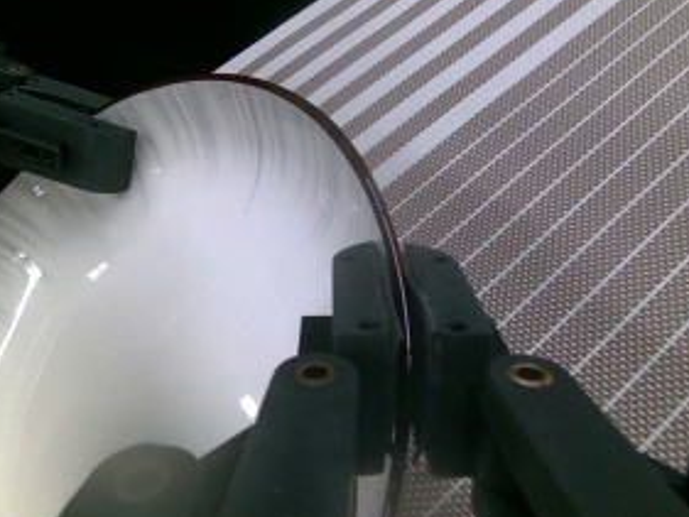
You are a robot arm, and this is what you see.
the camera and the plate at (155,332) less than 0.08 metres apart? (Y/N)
N
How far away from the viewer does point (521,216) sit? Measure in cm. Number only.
19.5
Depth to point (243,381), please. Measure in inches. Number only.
6.4
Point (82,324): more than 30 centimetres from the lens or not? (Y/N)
N
